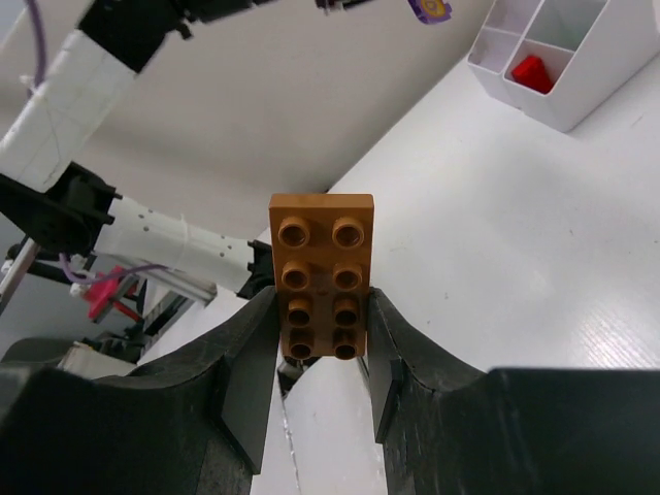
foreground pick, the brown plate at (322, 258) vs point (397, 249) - The brown plate at (322, 258)
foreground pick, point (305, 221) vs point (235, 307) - Point (305, 221)
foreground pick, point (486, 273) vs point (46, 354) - Point (486, 273)
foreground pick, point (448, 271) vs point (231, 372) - Point (231, 372)
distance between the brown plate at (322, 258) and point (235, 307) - 76.1 cm
